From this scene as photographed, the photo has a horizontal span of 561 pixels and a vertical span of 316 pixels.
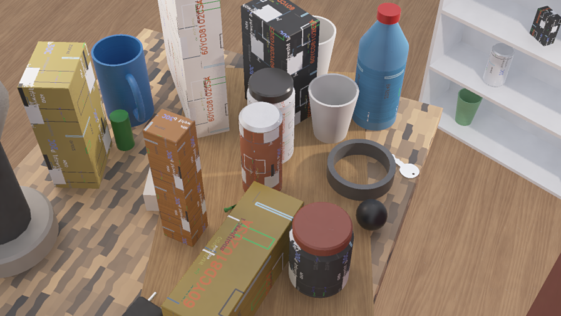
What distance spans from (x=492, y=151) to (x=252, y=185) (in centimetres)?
151.6

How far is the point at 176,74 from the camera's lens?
95.7 cm

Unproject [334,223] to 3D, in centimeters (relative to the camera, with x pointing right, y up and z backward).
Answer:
(5.9, -7.2, -72.1)

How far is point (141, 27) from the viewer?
101.77 inches

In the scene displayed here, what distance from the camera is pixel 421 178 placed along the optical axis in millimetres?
2060

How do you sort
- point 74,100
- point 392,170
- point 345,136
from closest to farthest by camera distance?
1. point 74,100
2. point 392,170
3. point 345,136

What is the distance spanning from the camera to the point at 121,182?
89.3cm

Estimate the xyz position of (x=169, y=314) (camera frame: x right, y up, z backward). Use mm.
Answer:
(-115, -162, -683)

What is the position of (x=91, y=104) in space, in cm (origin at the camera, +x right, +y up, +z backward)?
(-24.1, 6.8, -84.2)

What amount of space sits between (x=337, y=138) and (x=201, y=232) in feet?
0.792

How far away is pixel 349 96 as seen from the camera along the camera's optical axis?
0.926 metres

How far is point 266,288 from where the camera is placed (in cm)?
76.1

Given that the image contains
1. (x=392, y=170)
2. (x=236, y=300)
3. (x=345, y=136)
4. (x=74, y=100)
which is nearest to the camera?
(x=236, y=300)

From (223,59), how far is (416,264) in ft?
3.814

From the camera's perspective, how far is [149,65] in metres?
1.062

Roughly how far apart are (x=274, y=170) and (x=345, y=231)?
15.4 cm

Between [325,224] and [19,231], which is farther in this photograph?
[19,231]

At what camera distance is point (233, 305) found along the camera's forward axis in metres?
0.680

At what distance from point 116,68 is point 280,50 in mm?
223

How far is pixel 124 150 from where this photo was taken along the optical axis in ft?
3.056

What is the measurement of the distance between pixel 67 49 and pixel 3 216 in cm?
21.2

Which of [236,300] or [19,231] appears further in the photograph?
[19,231]
